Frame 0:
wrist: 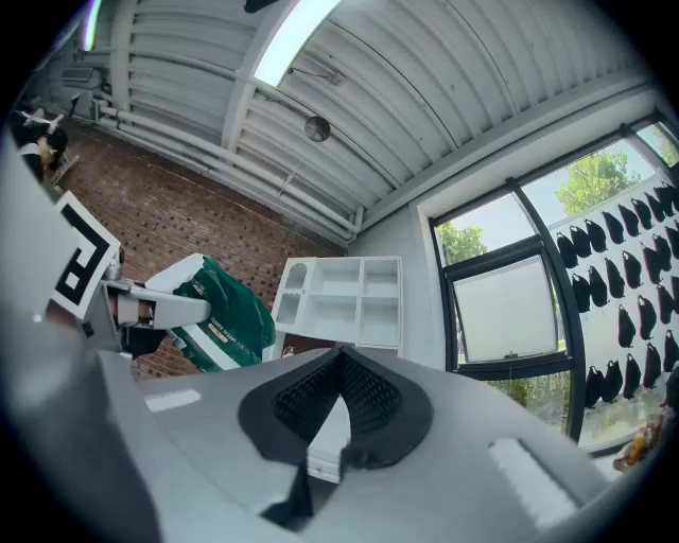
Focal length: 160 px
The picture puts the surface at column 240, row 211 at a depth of 1.50 m.
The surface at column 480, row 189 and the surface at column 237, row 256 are 2.41 m apart.
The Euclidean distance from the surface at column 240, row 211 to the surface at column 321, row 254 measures 1.06 m.
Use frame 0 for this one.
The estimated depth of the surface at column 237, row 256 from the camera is 1.37 m.
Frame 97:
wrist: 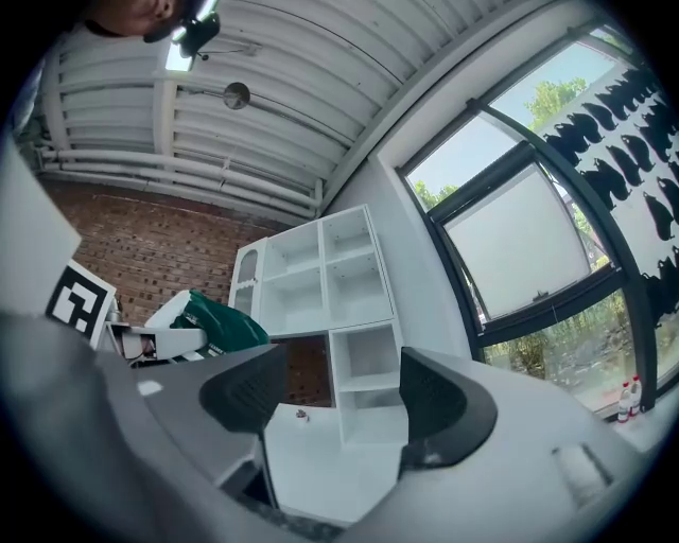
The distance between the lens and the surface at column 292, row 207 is 1.57 m.
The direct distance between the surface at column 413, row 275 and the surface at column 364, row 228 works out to 0.44 m.
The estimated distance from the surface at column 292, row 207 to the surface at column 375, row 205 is 0.89 m.
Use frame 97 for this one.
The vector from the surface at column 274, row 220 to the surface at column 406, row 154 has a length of 1.50 m.
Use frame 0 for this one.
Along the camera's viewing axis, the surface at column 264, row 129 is 1.21 m out.
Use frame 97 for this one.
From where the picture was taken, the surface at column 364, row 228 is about 1.03 m away.
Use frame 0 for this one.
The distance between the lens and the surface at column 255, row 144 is 1.36 m.
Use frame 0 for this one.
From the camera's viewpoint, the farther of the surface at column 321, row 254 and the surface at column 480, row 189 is the surface at column 321, row 254.
